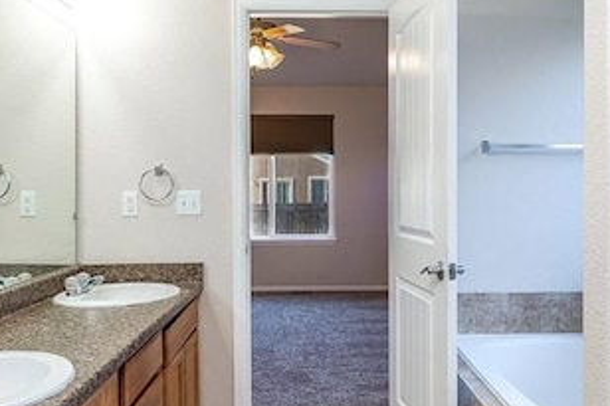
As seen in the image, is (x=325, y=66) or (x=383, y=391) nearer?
(x=383, y=391)

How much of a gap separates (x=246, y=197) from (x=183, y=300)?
61 centimetres

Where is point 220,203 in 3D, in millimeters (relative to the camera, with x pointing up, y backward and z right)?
(0, -2532, -398)

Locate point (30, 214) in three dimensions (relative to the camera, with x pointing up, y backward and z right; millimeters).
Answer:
(-48, -2149, -1101)

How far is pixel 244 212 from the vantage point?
8.31 feet

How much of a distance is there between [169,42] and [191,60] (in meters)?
0.13

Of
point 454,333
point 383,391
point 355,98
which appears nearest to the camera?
point 454,333

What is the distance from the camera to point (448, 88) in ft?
6.12

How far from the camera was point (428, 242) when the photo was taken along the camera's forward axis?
202 cm

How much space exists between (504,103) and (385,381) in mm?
1896

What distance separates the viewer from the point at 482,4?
2.52 m

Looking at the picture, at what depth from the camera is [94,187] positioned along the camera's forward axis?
2.54m

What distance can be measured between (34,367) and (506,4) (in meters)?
2.45

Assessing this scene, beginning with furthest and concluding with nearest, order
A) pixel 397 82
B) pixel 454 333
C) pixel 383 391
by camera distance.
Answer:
pixel 383 391
pixel 397 82
pixel 454 333

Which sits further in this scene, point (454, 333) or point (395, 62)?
point (395, 62)

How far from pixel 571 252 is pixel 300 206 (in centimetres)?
430

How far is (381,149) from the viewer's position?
637 cm

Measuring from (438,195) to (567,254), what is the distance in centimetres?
105

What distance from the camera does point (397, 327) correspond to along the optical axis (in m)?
2.39

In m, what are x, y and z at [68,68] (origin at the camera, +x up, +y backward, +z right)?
(0.62, -2.44, -1.08)

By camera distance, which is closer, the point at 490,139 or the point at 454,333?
the point at 454,333

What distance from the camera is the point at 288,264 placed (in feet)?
21.1

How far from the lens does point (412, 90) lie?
219cm
